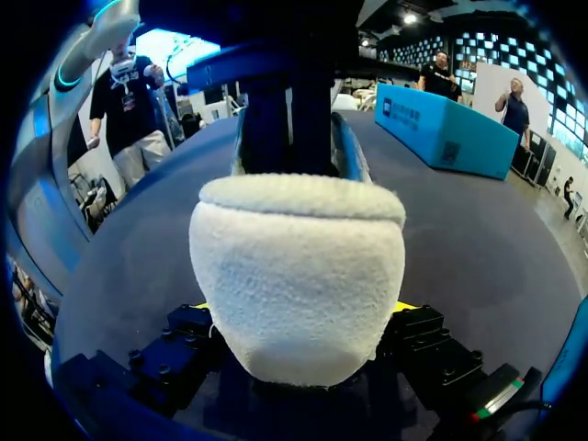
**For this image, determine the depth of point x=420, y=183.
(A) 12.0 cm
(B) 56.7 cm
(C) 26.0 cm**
(C)

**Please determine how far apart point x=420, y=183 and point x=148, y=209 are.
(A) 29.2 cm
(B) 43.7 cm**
(B)

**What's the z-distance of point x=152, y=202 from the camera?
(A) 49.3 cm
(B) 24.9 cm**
(B)

